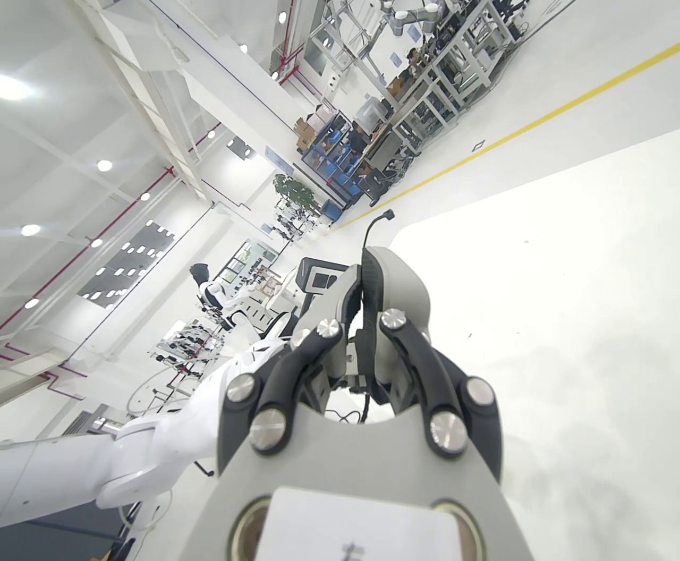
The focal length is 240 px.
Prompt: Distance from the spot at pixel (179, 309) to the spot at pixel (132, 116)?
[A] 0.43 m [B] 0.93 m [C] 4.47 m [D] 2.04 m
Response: C

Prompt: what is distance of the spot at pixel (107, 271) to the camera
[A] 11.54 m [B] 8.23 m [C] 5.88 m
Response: C

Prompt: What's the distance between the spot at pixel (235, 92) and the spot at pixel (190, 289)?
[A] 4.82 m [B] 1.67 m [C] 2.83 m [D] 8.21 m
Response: A

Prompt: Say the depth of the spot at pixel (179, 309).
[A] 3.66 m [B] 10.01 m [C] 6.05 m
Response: C

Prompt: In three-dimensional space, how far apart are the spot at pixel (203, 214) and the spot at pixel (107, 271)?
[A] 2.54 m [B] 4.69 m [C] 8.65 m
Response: A

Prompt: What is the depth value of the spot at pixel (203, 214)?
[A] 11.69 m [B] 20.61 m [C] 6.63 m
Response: C

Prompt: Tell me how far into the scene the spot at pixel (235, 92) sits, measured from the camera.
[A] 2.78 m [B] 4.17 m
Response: B

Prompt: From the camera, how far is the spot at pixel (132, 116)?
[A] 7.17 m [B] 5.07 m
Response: B

